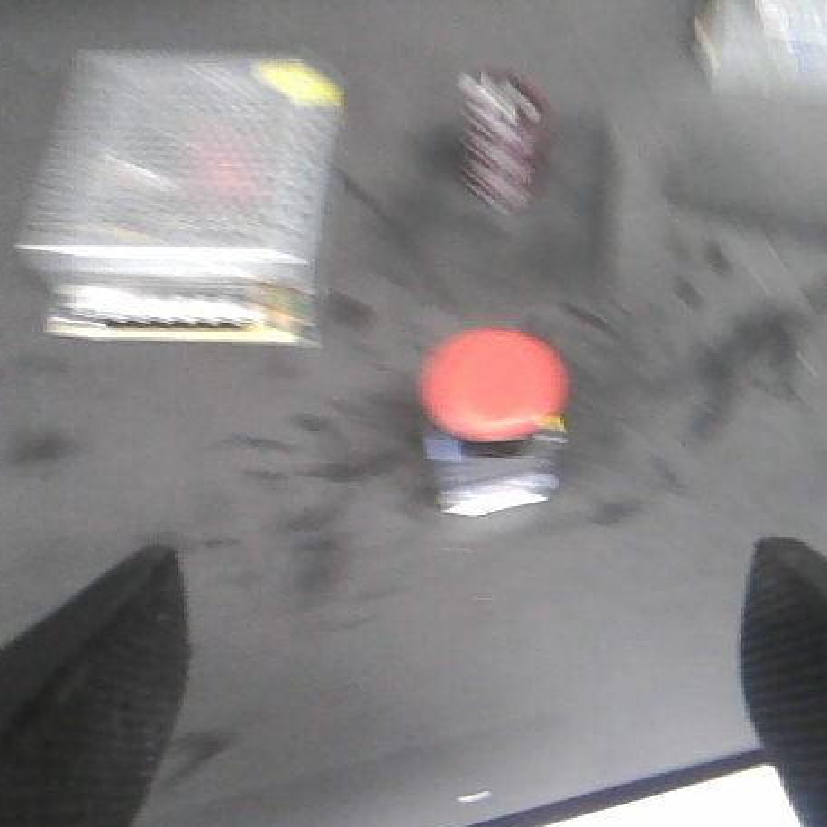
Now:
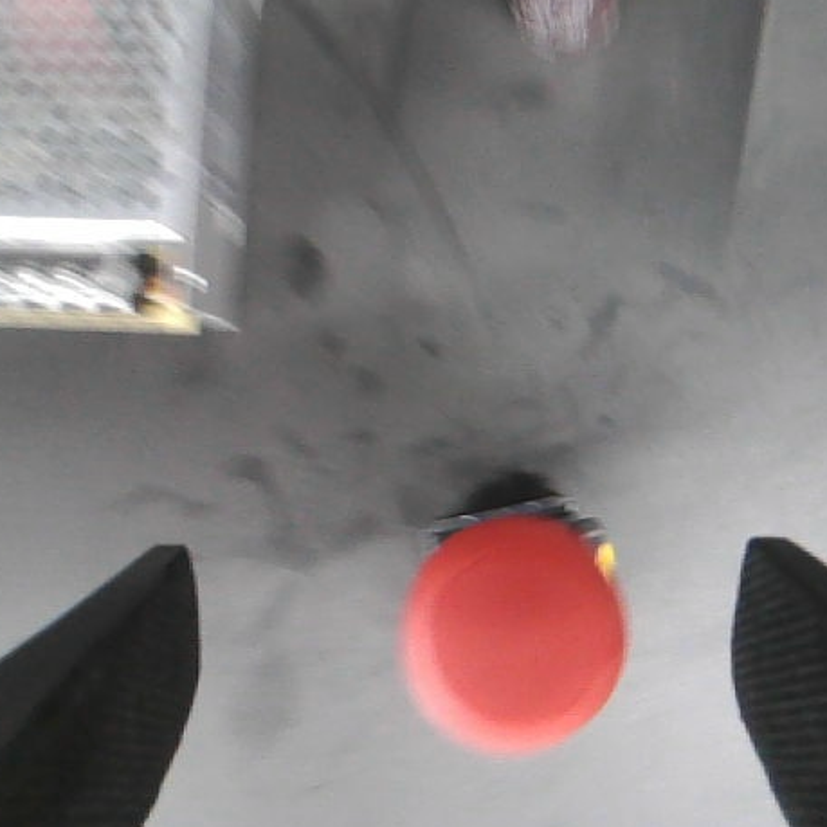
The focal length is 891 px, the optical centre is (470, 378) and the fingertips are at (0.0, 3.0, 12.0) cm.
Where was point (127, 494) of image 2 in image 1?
[235, 440]
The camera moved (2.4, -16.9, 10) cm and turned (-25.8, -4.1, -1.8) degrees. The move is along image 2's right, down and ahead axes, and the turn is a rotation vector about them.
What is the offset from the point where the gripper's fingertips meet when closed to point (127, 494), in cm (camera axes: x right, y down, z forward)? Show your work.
Match in image 1: (235, 440)
Lens distortion: small
Corrected for the turn = (235, 440) rotated by (25.8, 4.1, 1.8) degrees = (293, 17)
Shift in y = 17 − 494 = -477 px
Pixels from centre = 17 − 378 = -361 px
Depth = (focal length × move down − pixels from centre × move ahead) / shift = (891 × (-16.9) − (-361) × 10) / (-477) = (-15057.9 − (-3610)) / (-477) = -11447.9 / (-477) = 24.0 cm
Right of the camera = (x − centre x) × depth / focal length = (127 − 470) × 24.0 / 891 = -9.2 cm
Down from the camera = (y − centre y) × depth / focal length = (494 − 378) × 24.0 / 891 = 3.1 cm
From the fingertips = (right, down, depth) − fingertips = (-9.2, 3.1, 24.0) − (0.0, 3.0, 12.0) = (-9.2, 0.1, 12.0) cm
Between the fingers? no
